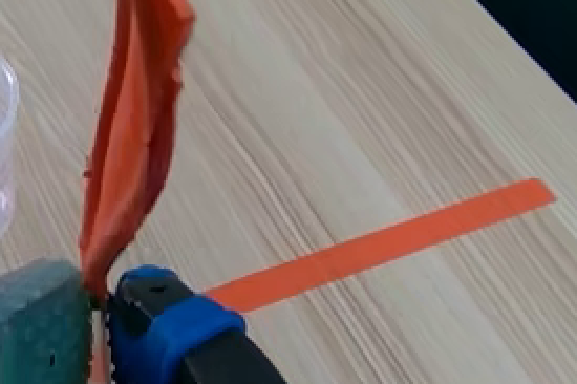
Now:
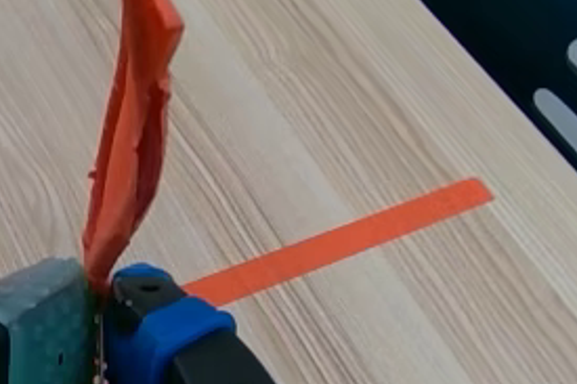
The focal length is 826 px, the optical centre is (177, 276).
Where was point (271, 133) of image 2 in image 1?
[323, 129]
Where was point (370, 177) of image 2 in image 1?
[426, 176]
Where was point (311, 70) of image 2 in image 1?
[363, 66]
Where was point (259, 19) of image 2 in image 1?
[309, 15]
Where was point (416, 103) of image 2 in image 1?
[473, 102]
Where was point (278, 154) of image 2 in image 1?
[329, 150]
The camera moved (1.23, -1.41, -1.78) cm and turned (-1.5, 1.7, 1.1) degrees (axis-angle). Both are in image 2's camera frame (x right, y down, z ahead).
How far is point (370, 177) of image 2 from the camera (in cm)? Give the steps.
Match in image 1: (426, 176)
Lens distortion: small
Corrected for the turn = (426, 176) rotated by (1.5, -1.7, -1.1) degrees = (398, 150)
Disparity in x = 398 - 370 = 28 px
Pixels from centre = 398 - 177 = 221 px
Depth = (focal length × move right - pixels from centre × move ahead) / disparity = (826 × 1.23 - 221 × (-1.78)) / 28 = (1015.98 - (-393.38)) / 28 = 1409.36 / 28 = 50.3 cm
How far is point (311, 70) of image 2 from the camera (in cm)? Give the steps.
Match in image 1: (363, 66)
Lens distortion: small
Corrected for the turn = (363, 66) rotated by (1.5, -1.7, -1.1) degrees = (334, 41)
Disparity in y = 41 - 70 = -29 px
Pixels from centre = 41 - 276 = -235 px
Depth = (focal length × move down - pixels from centre × move ahead) / disparity = (826 × (-1.41) - (-235) × (-1.78)) / (-29) = (-1164.66 - 418.3) / (-29) = -1582.96 / (-29) = 54.6 cm
